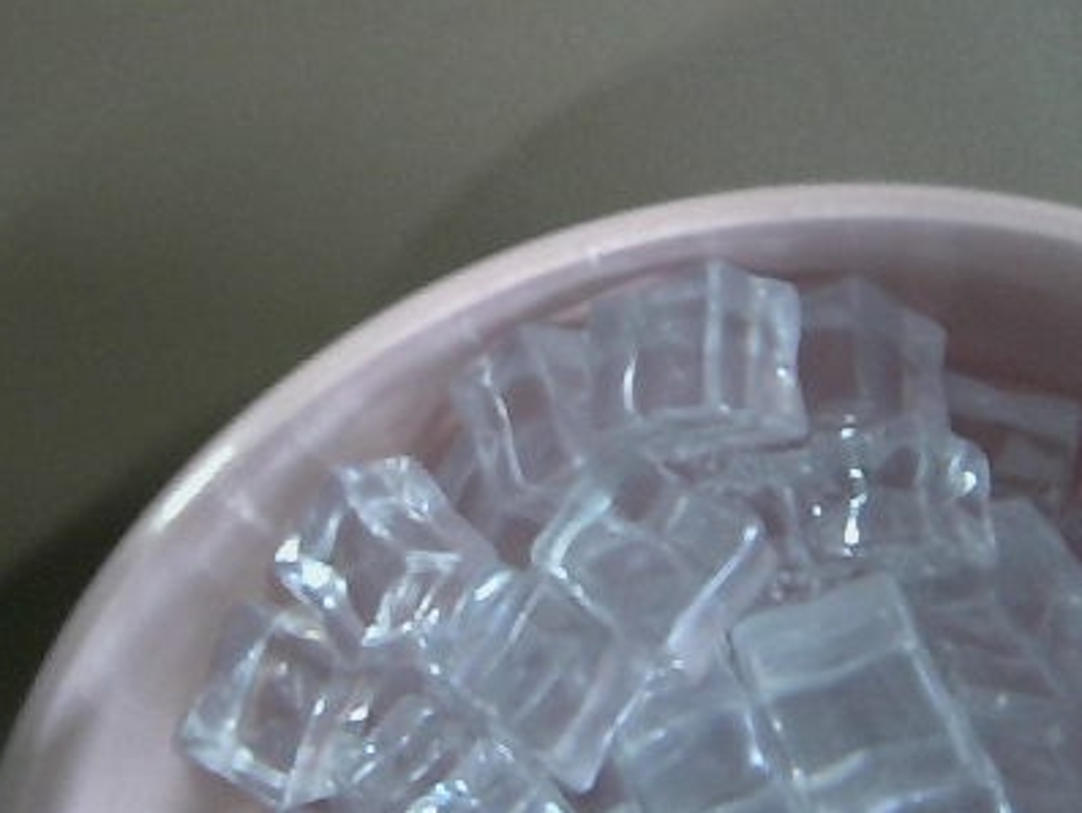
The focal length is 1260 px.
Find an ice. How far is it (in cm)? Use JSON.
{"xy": [658, 557], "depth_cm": 17.1}
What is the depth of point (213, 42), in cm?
23.2
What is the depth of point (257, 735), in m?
0.185
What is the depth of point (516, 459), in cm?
18.0
